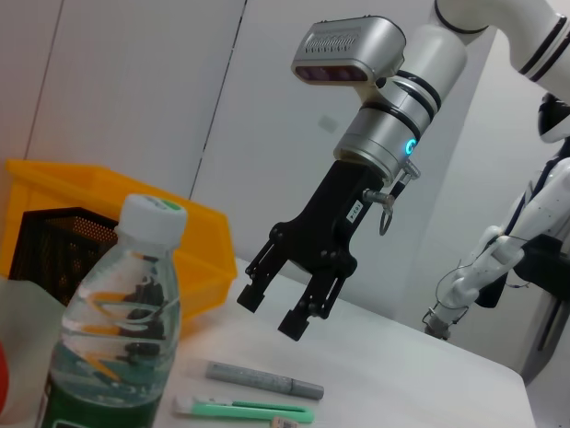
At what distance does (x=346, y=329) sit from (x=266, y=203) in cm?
28.4

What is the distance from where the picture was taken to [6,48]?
0.53m

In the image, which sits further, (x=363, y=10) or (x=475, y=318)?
(x=475, y=318)

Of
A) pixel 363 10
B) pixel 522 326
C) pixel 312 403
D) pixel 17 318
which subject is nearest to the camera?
pixel 17 318

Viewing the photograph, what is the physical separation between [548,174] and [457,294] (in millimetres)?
508

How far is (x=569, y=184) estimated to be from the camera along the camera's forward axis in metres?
1.75

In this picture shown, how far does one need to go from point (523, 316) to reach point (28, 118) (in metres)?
2.15

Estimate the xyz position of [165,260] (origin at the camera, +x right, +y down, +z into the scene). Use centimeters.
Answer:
(-6.0, 2.3, 28.0)

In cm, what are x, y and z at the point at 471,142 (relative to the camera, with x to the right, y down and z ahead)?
(77.7, -30.1, 236.8)

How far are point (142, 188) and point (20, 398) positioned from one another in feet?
1.04

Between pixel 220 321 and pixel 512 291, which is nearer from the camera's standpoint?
pixel 220 321

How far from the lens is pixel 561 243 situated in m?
1.93

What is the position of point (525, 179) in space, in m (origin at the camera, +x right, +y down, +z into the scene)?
(0.981, -0.143, 2.319)

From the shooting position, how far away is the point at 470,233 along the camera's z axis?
239.7 centimetres

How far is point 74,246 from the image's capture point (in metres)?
0.43

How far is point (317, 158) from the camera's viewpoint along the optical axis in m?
0.92

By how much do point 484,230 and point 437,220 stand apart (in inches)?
7.58

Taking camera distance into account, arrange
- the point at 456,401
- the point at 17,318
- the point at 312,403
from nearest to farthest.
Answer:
the point at 17,318 < the point at 312,403 < the point at 456,401

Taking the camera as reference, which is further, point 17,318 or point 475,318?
point 475,318

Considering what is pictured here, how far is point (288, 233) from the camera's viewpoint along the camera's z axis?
1.604ft

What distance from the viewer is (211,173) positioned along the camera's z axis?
3.170 feet

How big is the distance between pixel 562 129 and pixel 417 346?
1530mm

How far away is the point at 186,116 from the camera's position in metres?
0.88
